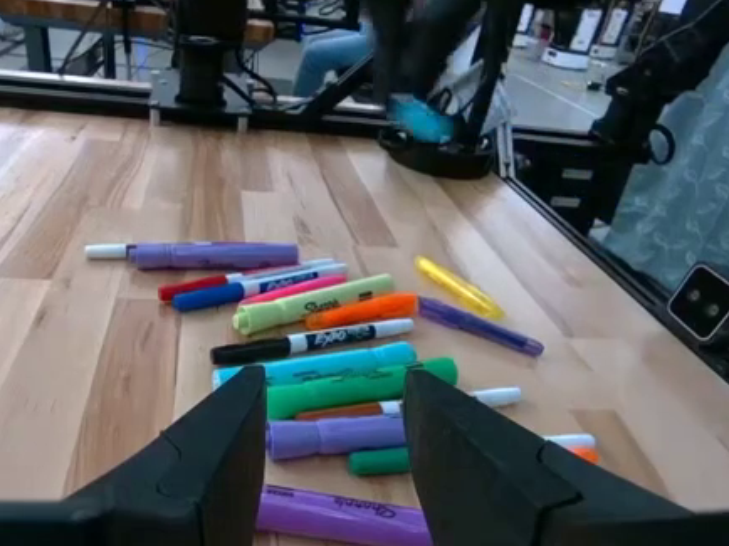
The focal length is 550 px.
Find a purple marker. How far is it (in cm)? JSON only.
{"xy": [298, 513], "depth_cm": 22.9}
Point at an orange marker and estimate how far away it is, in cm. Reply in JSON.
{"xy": [387, 306], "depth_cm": 37.9}
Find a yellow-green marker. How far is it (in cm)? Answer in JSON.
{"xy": [256, 316], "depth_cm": 34.5}
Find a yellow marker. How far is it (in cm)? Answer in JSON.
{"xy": [472, 298], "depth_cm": 40.4}
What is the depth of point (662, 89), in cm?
76.8
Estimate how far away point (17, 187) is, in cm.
48.5
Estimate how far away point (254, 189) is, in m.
0.548
